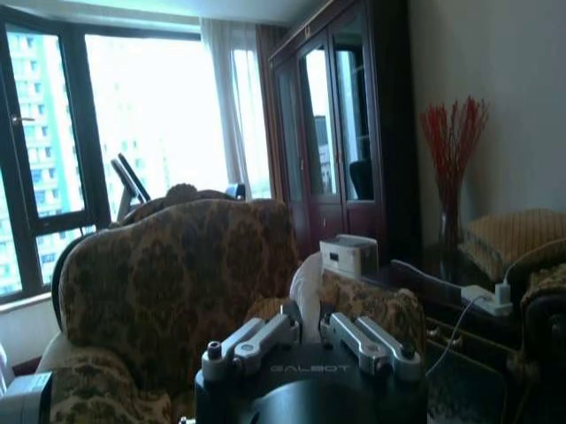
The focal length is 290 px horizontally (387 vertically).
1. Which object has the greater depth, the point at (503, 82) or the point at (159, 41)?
the point at (159, 41)
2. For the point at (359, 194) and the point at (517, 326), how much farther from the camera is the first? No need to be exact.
4 feet
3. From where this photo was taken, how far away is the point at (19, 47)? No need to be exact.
8 feet
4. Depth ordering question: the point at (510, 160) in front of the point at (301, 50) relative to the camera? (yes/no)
yes
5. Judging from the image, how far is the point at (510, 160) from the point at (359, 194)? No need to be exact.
3 feet
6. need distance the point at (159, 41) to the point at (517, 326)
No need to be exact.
11 feet
